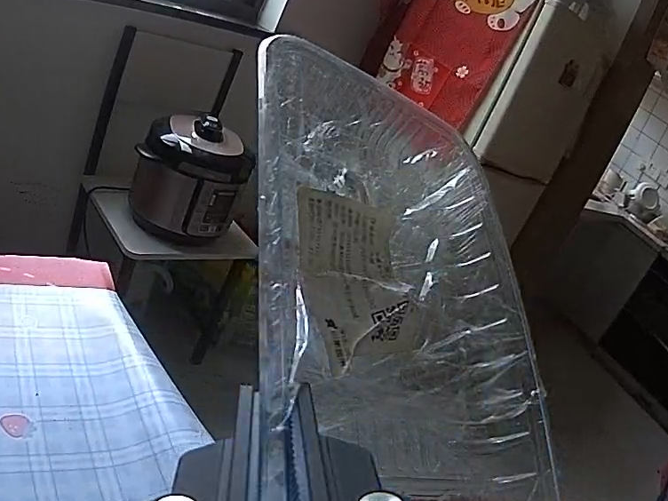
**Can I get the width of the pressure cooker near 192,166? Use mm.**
approximately 258 mm

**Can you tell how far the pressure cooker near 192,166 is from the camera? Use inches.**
approximately 46.8 in

